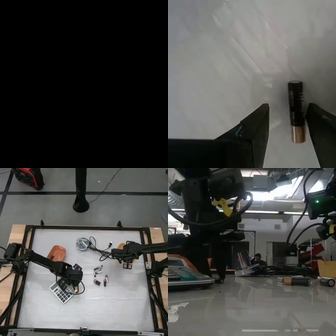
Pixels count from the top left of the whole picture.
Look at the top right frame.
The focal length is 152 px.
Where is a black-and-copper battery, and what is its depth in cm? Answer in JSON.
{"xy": [296, 109], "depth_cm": 10.2}
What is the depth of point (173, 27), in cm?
12.1
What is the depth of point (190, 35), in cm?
11.8
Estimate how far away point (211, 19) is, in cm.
11.1
